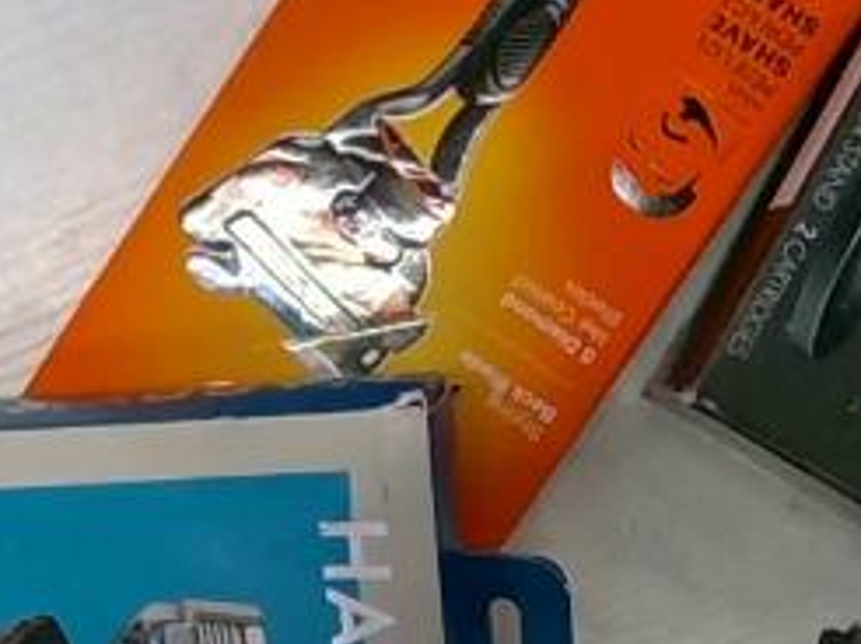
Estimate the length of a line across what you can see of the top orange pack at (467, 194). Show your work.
True size ≈ 9.7 cm
Opposite edges: (251, 50), (653, 318)
Size in pixels = √((653 - 251)² + (318 - 50)²) = 483 px
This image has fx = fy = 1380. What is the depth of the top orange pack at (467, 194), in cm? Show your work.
Depth = focal length · true size / size in pixels = 1380 · 9.7 / 483 = 27.7 cm
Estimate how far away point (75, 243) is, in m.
0.301
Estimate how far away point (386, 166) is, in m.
0.277
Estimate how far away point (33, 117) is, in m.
0.298
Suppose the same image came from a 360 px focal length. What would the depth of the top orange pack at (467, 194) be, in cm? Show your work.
Depth = focal length · true size / size in pixels = 360 · 9.7 / 483 = 7.2 cm
